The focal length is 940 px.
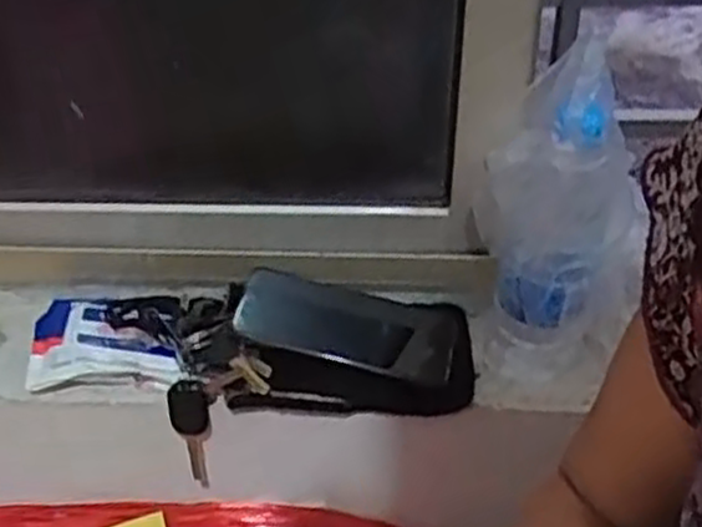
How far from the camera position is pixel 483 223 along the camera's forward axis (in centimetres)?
68.4

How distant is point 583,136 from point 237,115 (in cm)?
32.8

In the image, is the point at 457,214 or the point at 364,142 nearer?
the point at 457,214

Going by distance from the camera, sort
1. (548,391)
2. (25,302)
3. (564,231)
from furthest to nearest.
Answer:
(25,302), (548,391), (564,231)

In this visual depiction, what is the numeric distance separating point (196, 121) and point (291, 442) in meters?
0.271

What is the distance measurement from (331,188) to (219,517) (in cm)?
34.3

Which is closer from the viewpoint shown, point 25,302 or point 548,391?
point 548,391

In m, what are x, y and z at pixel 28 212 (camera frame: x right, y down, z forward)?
(-0.265, -0.042, 0.761)

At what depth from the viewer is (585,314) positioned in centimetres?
68.2

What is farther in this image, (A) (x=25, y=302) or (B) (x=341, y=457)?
(A) (x=25, y=302)

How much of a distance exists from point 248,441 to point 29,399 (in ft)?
0.569

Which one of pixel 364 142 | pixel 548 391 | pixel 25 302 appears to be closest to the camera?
pixel 548 391

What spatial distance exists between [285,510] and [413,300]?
0.200 meters

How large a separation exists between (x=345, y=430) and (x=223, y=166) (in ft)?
0.810

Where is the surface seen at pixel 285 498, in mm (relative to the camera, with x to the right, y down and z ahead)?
(-53, 192, 762)

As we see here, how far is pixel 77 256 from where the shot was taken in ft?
2.526

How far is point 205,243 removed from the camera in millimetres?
754

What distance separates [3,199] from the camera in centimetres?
76.6

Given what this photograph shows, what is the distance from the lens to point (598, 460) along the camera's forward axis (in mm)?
413

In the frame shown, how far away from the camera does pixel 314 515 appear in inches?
30.14

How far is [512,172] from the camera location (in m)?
0.614

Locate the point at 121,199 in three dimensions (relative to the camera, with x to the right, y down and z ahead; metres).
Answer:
(-0.187, -0.052, 0.758)

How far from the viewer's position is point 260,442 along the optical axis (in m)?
0.718
